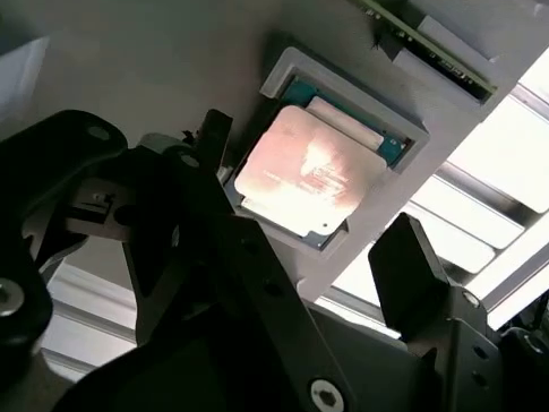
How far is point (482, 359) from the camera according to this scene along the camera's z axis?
92mm

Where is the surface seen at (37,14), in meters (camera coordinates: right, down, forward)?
(-0.076, -0.061, 0.144)

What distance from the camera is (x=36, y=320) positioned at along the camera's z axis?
0.198 feet

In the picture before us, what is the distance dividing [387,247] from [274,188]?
1.73 inches

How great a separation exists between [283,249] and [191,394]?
0.432 ft

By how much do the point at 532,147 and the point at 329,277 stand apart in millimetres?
98

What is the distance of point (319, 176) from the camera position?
0.156 meters

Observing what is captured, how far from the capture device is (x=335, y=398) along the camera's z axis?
0.210 feet

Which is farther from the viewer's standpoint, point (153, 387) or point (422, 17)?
point (422, 17)

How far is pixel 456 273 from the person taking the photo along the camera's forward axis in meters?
0.212

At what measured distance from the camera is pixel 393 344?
90mm

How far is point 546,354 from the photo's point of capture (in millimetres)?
102

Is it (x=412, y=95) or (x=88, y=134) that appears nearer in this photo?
(x=88, y=134)

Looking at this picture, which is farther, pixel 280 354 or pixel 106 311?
pixel 106 311

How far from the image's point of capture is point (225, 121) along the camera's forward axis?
13.4 cm

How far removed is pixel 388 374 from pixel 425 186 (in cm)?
11.6

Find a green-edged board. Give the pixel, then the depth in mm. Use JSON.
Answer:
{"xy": [418, 36], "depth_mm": 117}

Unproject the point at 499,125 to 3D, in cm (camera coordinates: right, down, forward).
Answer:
(8.5, -3.0, 16.7)
